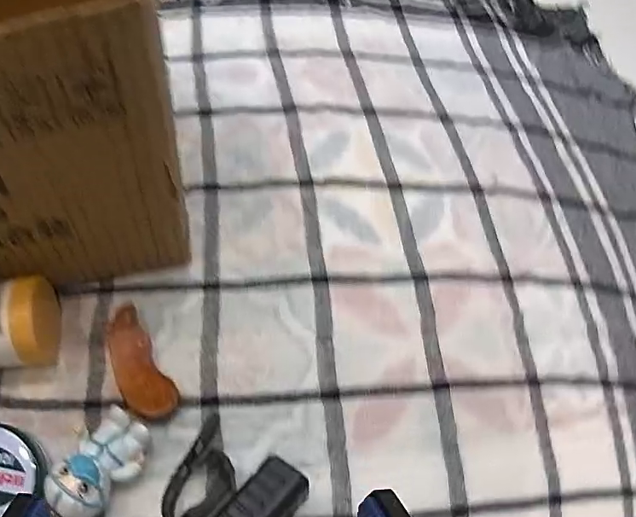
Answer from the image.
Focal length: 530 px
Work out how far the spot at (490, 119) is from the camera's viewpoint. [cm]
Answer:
I'd estimate 34.7 centimeters.
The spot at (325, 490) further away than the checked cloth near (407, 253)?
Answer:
nope
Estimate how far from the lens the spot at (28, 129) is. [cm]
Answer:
That's 14.8 centimeters.
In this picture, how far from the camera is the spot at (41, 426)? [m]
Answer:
That's 0.203 meters.
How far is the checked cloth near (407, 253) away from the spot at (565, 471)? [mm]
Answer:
About 138 millimeters.
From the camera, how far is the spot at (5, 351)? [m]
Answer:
The spot at (5, 351) sits about 0.191 meters away.
